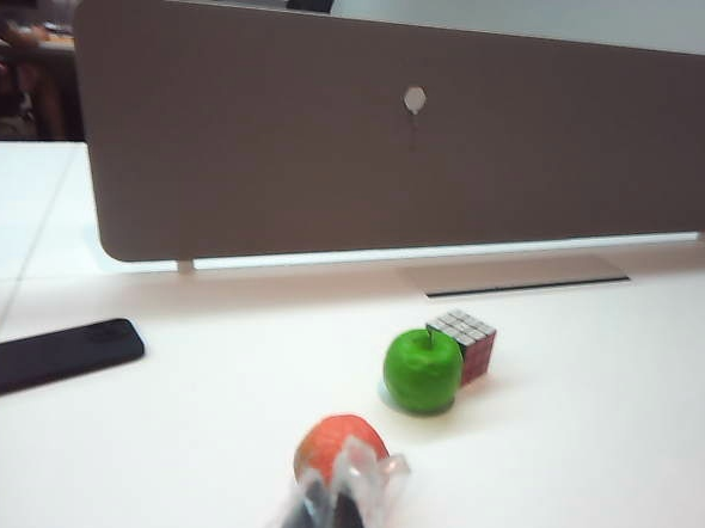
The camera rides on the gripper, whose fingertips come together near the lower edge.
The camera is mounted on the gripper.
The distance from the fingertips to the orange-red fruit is 31.1 cm.
